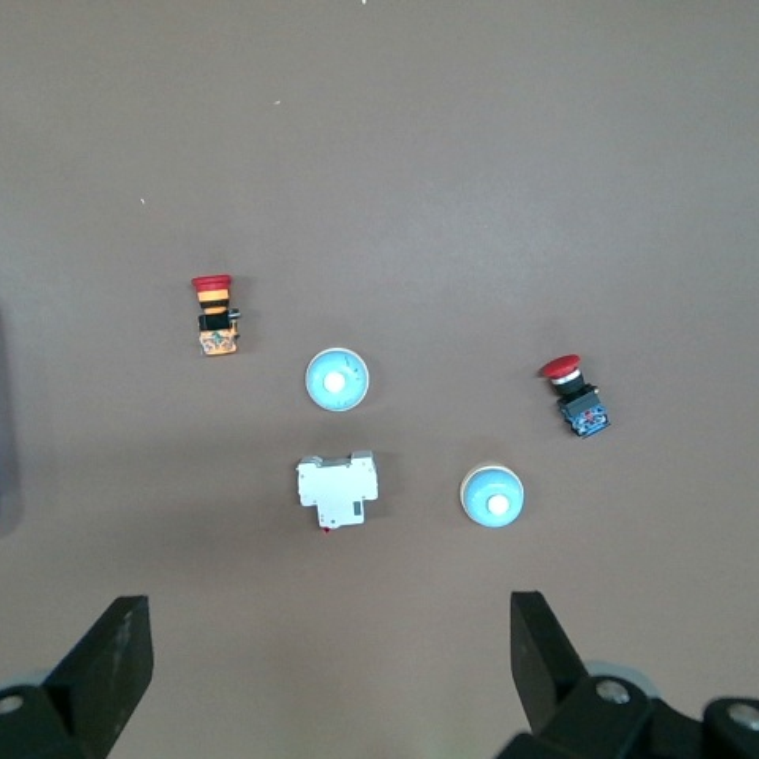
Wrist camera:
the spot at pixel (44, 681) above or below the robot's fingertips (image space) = Below.
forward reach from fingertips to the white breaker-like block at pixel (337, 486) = 43.5 centimeters.
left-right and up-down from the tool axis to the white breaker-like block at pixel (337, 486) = 1.8 centimeters to the left; 9.4 centimeters down.
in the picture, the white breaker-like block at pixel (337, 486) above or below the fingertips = Above.
